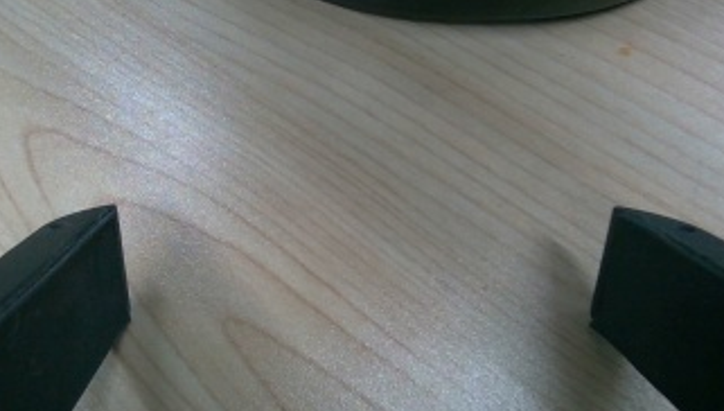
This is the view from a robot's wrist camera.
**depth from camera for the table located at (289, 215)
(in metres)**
0.104 metres

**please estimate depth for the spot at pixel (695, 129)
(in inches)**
4.8 inches

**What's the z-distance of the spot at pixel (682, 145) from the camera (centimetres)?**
12.0 centimetres

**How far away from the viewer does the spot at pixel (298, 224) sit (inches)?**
4.1 inches

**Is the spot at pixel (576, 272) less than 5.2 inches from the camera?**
Yes

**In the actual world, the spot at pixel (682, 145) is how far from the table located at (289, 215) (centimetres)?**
9.2 centimetres

